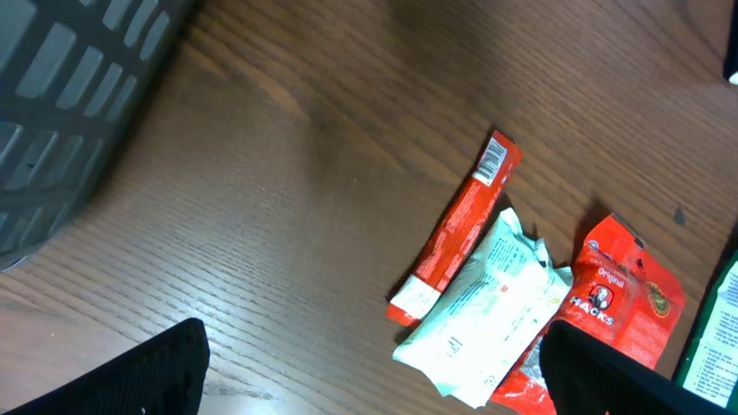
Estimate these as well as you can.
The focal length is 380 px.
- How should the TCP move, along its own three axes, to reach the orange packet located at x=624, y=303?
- right 18.4 cm, down 10.9 cm, forward 14.2 cm
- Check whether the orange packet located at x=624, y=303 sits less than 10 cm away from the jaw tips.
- no
